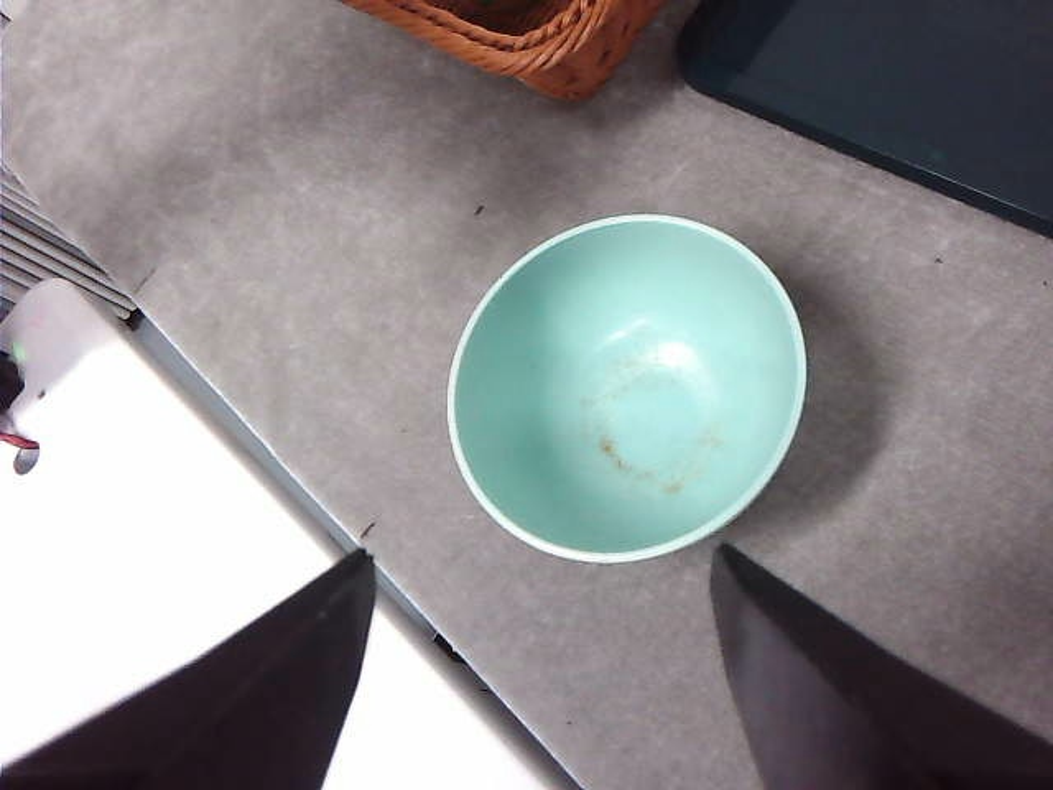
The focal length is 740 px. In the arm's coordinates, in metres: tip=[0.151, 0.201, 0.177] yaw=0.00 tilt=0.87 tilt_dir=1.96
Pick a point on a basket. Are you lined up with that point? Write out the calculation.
Basket: pixel (556, 45)
Spot straight below the gripper: (726, 648)
Offset right in the image ≈ -0.031 m
Offset up in the image ≈ 0.217 m
Image right, in the arm's axes = (cos(yaw), sin(yaw)) = (cos(0.00), sin(0.00)) = (1.000, 0.000)
Image up, in the arm's axes = (-sin(yaw), cos(yaw)) = (0.000, 1.000)
Move = offset right × image right + offset up × image up = -0.031 × (1.000, 0.000) + 0.217 × (0.000, 1.000) = (-0.031, 0.217) m
Goal = tip + move = (0.151, 0.201) + (-0.031, 0.217) = (0.120, 0.418) m
Distance to move = √((-0.031)² + 0.217²) = 0.219 m
Lined up (within 0.02 m)? 0.219 ≥ 0.02, so no
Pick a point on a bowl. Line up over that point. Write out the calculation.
Bowl: pixel (627, 399)
Spot straight below the gripper: (726, 648)
Offset right in the image ≈ -0.029 m
Offset up in the image ≈ 0.095 m
Image right, in the arm's axes = (cos(yaw), sin(yaw)) = (cos(0.00), sin(0.00)) = (1.000, 0.000)
Image up, in the arm's axes = (-sin(yaw), cos(yaw)) = (0.000, 1.000)
Move = offset right × image right + offset up × image up = -0.029 × (1.000, 0.000) + 0.095 × (0.000, 1.000) = (-0.029, 0.095) m
Goal = tip + move = (0.151, 0.201) + (-0.029, 0.095) = (0.122, 0.296) m
Distance to move = √((-0.029)² + 0.095²) = 0.099 m
Already lined up (within 0.02 m)? 0.099 ≥ 0.02, so no
